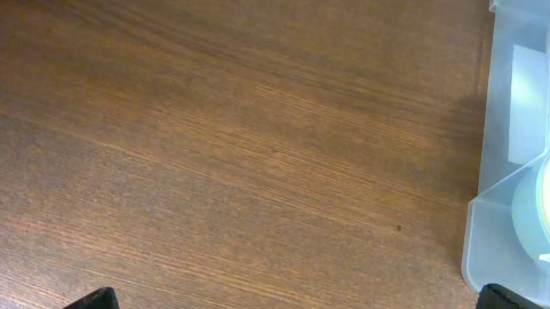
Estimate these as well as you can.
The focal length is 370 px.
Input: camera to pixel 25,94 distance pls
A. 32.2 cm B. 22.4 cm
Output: A. 32.2 cm
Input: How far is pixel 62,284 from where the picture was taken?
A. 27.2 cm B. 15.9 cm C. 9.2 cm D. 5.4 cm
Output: A. 27.2 cm
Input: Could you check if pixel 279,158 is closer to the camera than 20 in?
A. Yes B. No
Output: A. Yes
